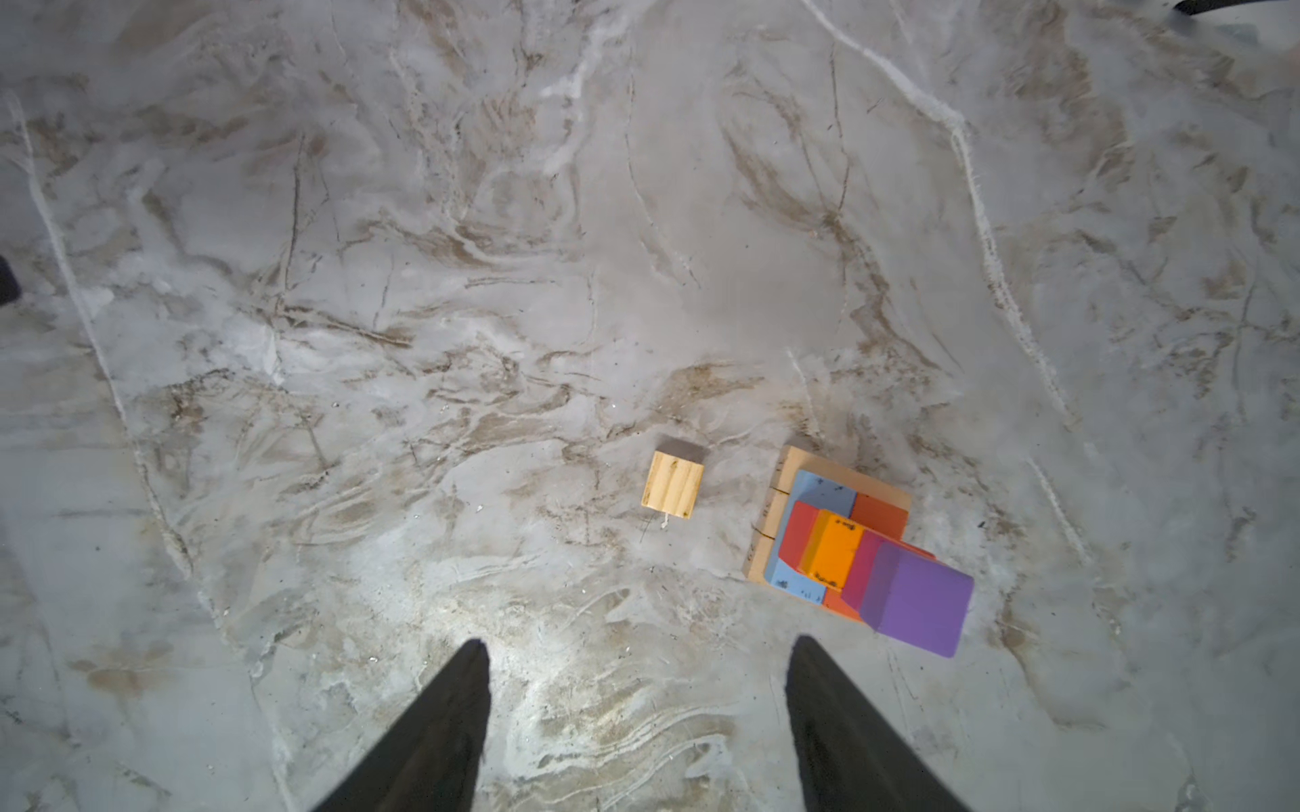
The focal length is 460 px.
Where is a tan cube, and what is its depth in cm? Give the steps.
Position in the image: (674, 475)
Edges: (648, 477), (697, 492)
Apparent size = sqrt((697 - 648)**2 + (492 - 477)**2) = 51 px
True size ~ 2.9 cm
Depth = focal length * true size / apparent size = 460 * 2.9 / 51 = 26.2 cm
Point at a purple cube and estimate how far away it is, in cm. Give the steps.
Position in the image: (914, 607)
Edges: (902, 640), (932, 559)
Apparent size = sqrt((932 - 902)**2 + (640 - 559)**2) = 86 px
True size ~ 3.0 cm
Depth = focal length * true size / apparent size = 460 * 3.0 / 86 = 16.0 cm
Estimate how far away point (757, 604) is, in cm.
26.9
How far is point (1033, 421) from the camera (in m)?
0.28
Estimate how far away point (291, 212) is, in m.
0.28
